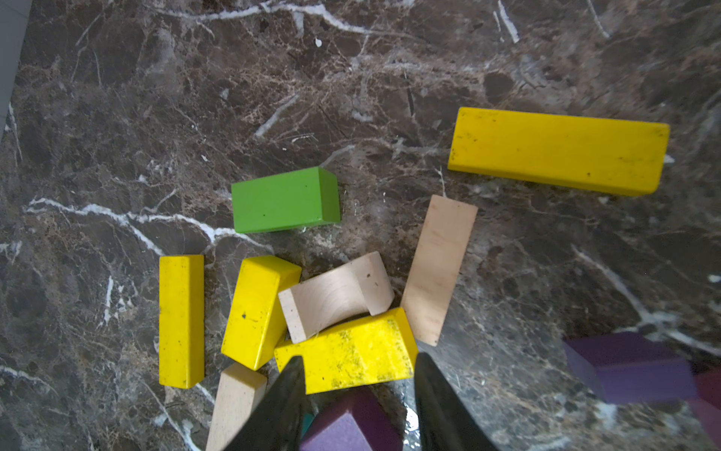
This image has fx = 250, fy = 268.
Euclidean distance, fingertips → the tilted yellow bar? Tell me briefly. roughly 52 mm
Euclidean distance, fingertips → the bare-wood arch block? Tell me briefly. roughly 64 mm
